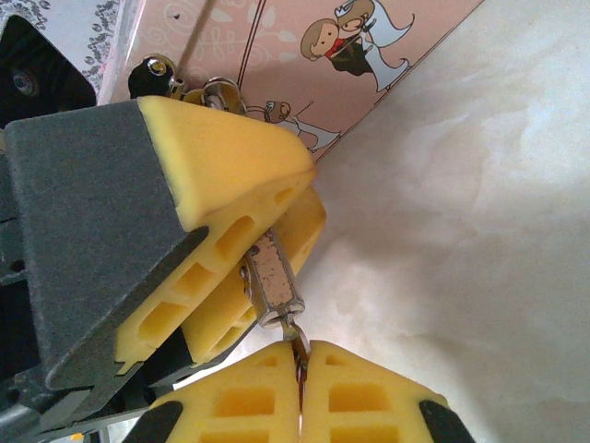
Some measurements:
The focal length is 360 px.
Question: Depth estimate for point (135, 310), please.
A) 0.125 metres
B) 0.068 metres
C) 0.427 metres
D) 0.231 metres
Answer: B

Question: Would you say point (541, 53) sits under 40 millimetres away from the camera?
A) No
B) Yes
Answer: A

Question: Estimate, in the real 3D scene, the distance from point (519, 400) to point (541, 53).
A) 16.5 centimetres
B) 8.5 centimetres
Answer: B

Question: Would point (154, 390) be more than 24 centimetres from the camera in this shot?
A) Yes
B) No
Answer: B

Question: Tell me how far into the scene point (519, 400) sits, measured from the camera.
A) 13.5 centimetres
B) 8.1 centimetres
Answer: B

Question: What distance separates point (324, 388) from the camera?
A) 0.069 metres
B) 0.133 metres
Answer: A

